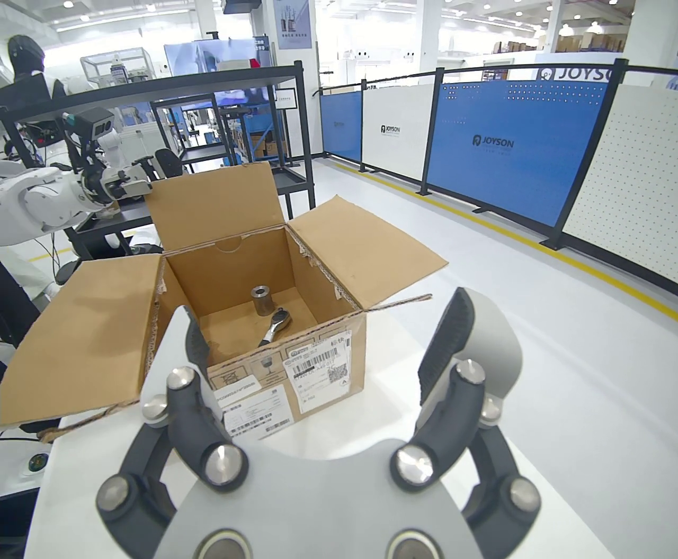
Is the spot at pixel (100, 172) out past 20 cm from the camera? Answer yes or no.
yes

